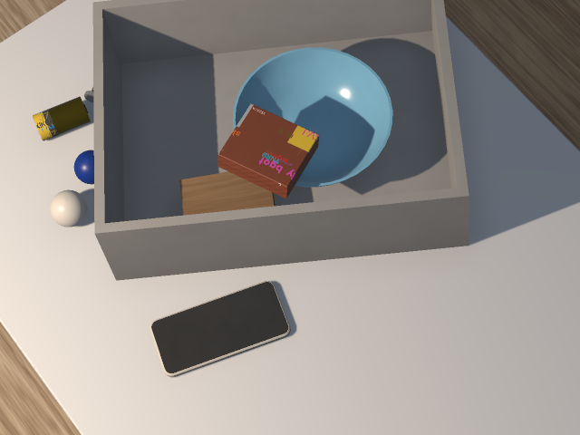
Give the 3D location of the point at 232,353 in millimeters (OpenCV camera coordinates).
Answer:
(-63, 149, 1747)

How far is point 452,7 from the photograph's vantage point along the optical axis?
2411 millimetres

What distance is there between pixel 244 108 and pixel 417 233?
0.249 metres

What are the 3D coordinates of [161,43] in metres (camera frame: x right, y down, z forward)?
(-0.153, -0.208, 1.904)

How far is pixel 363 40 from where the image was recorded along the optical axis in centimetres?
192.1

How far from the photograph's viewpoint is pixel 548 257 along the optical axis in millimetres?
1770

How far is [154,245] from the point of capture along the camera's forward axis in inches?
68.35

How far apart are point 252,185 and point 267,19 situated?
0.693 ft

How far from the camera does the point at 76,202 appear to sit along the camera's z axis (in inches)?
71.51

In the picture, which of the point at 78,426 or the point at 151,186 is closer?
the point at 78,426

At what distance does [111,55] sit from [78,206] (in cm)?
18.7

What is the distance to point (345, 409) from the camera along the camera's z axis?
1713mm

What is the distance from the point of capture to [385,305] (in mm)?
1763

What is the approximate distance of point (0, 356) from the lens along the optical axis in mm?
2510

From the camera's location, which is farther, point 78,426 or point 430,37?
point 430,37

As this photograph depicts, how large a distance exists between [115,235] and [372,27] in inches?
16.66
